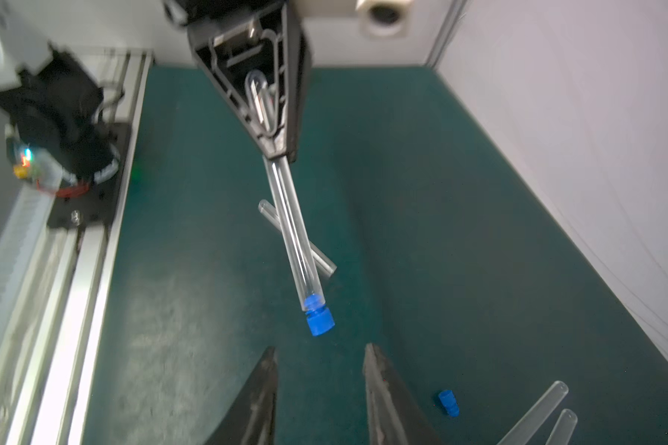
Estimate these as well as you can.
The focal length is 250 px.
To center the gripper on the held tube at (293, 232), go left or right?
Left
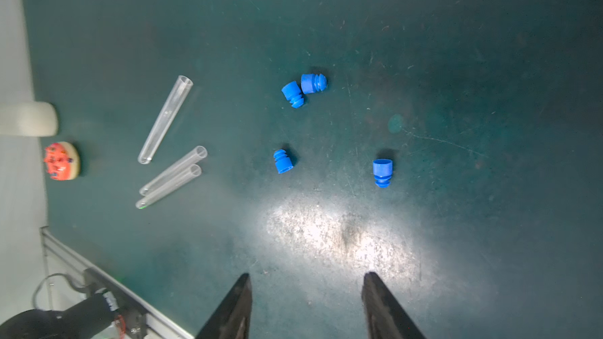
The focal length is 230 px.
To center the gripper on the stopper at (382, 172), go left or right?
Right
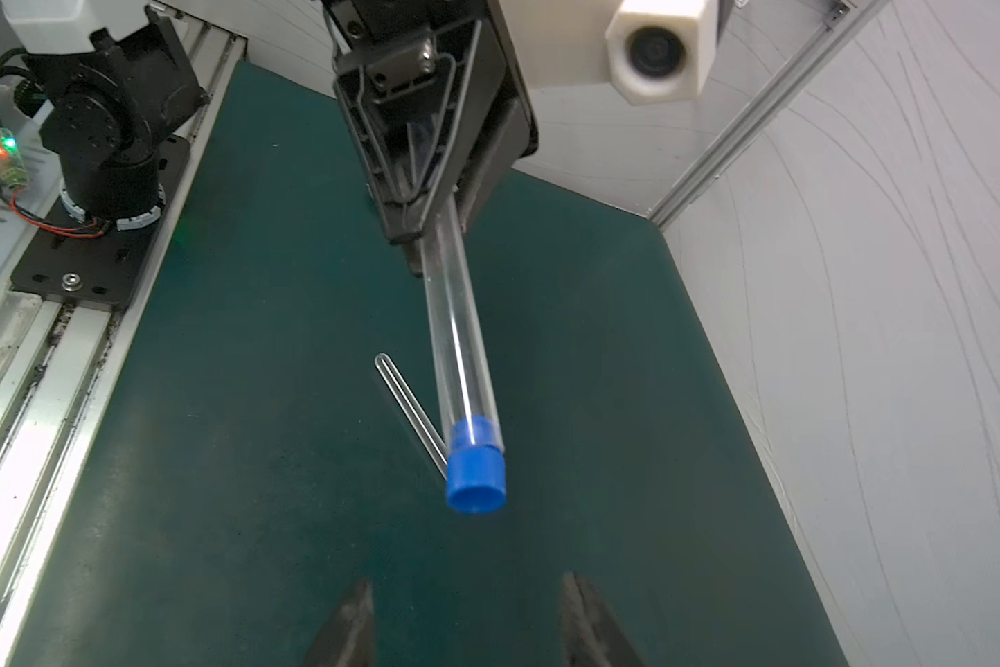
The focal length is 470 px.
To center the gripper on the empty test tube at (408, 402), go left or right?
Left
